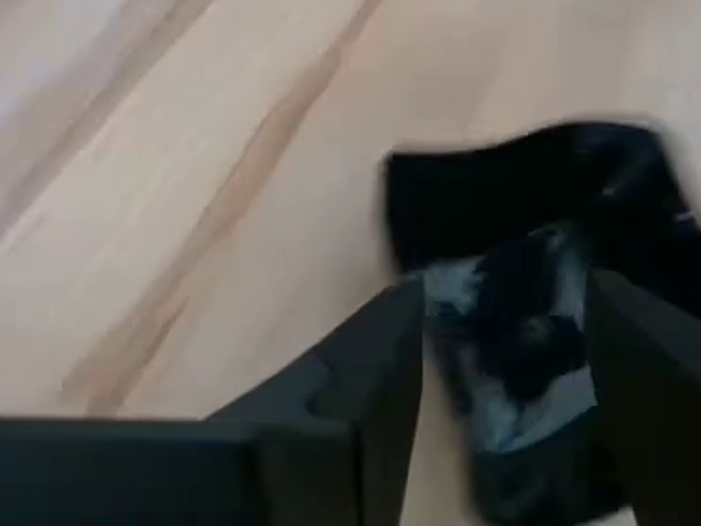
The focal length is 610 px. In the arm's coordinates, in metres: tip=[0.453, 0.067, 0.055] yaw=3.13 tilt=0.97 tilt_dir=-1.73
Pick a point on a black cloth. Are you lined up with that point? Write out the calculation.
Black cloth: at (560, 310)
Spot straight below the gripper: (453, 360)
Offset right in the picture ≈ 0.024 m
Offset up in the picture ≈ 0.011 m
Picture right, in the arm's axes = (cos(yaw), sin(yaw)) = (cos(3.13), sin(3.13)) = (-1.000, 0.012)
Picture up, in the arm's axes = (-sin(yaw), cos(yaw)) = (-0.012, -1.000)
Move = offset right · picture right + offset up · picture up = 0.024 · (-1.000, 0.012) + 0.011 · (-0.012, -1.000) = (-0.024, -0.011) m
Target = tip + move = (0.453, 0.067) + (-0.024, -0.011) = (0.429, 0.056) m
Distance to move = √((-0.024)² + (-0.011)²) = 0.026 m
Lined up (within 0.02 m)? 0.026 ≥ 0.02, so no
